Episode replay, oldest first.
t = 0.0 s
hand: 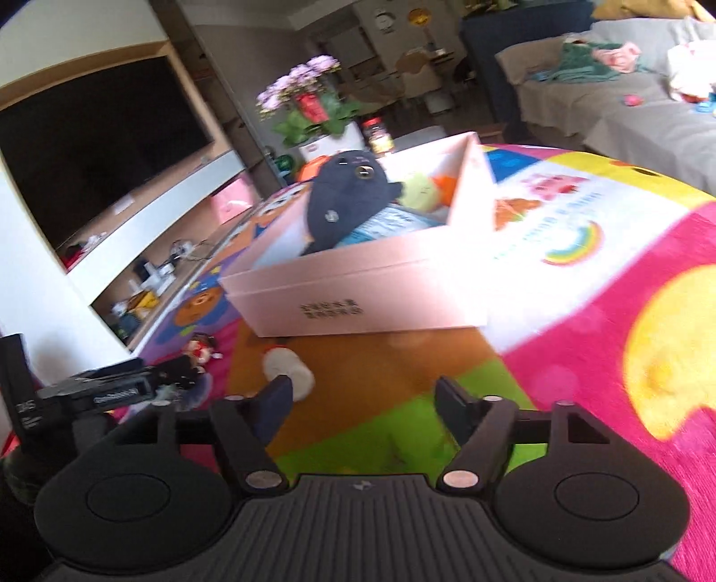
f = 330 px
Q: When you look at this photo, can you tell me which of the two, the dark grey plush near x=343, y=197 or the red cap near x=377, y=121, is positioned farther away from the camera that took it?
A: Comparing the dark grey plush near x=343, y=197 with the red cap near x=377, y=121, the object at greater depth is the red cap.
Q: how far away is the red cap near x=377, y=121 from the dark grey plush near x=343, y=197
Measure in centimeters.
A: Between the dark grey plush near x=343, y=197 and the red cap near x=377, y=121, the distance is 113.2 cm.
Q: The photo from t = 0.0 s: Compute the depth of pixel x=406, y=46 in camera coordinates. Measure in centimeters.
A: Measured from the camera, pixel x=406, y=46 is 406.1 cm away.
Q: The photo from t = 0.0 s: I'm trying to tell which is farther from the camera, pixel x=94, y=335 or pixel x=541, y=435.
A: Of pixel x=94, y=335 and pixel x=541, y=435, the camera is farther from pixel x=94, y=335.
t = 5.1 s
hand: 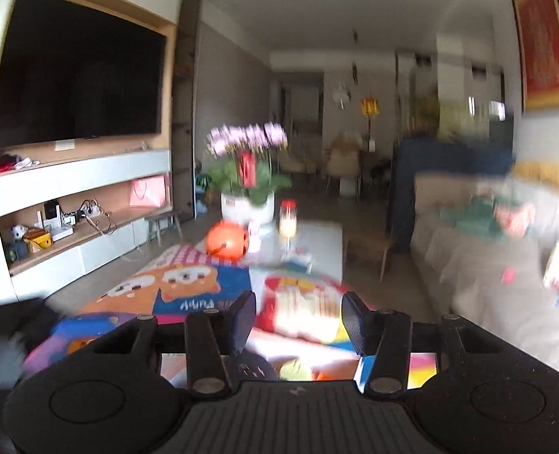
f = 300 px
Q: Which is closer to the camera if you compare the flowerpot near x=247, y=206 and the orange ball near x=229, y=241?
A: Between the flowerpot near x=247, y=206 and the orange ball near x=229, y=241, the one more in the foreground is the orange ball.
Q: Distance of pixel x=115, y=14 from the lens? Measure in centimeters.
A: Pixel x=115, y=14 sits 159.2 cm from the camera.
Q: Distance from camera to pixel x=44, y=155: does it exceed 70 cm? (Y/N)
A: Y
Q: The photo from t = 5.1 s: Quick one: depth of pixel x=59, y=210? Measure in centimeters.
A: The camera depth at pixel x=59, y=210 is 167.4 cm.
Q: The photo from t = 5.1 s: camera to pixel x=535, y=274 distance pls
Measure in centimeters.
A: The camera's distance to pixel x=535, y=274 comes out to 79.0 cm.
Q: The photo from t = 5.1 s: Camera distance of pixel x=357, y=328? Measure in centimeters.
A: The depth of pixel x=357, y=328 is 9.6 cm.
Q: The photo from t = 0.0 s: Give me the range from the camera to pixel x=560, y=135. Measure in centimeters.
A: The z-distance from the camera to pixel x=560, y=135 is 106.6 cm.
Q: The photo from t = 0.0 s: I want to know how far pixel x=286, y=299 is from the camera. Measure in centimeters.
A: Looking through the camera, pixel x=286, y=299 is about 24.0 cm away.
